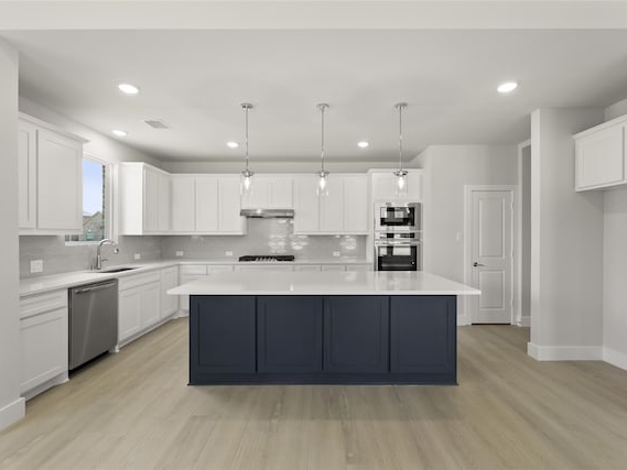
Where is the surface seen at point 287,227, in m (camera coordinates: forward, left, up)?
(6.40, 0.47, 0.14)

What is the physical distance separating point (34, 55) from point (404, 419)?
381 centimetres

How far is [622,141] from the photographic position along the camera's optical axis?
301 centimetres

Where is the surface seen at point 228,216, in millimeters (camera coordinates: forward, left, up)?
(6050, 1434, 319)

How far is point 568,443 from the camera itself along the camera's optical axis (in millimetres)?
2252

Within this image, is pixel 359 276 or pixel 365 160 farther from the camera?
pixel 365 160

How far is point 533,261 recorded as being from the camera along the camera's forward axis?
3805mm

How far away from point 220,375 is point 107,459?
1.11 metres

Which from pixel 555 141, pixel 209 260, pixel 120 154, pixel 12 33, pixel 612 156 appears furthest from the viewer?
pixel 209 260

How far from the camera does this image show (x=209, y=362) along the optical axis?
124 inches

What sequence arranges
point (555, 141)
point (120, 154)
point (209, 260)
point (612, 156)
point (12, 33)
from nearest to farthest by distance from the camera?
1. point (12, 33)
2. point (612, 156)
3. point (555, 141)
4. point (120, 154)
5. point (209, 260)

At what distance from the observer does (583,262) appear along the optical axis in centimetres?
367

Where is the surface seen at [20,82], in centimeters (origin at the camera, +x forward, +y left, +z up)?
(316, 256, 134)

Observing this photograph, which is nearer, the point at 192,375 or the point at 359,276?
the point at 192,375

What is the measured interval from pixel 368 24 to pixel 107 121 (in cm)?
334

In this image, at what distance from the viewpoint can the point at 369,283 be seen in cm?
324

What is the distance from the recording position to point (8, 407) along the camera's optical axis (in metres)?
2.50

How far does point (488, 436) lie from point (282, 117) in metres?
3.45

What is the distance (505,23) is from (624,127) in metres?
1.66

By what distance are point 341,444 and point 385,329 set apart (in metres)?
1.09

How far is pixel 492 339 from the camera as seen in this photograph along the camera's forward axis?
4451 millimetres

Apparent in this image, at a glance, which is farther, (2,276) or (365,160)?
(365,160)

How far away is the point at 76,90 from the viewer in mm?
3283
